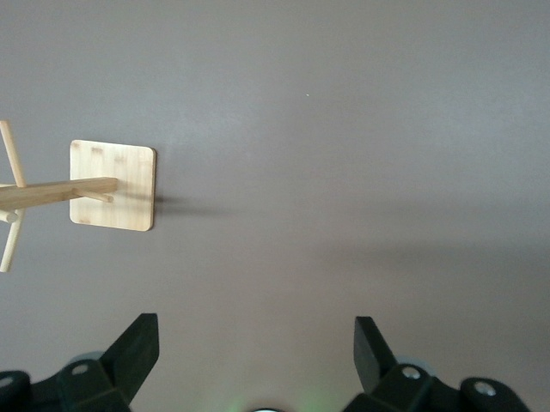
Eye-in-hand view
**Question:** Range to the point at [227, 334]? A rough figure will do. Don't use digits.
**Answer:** Twenty-six inches.

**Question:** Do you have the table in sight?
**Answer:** Yes.

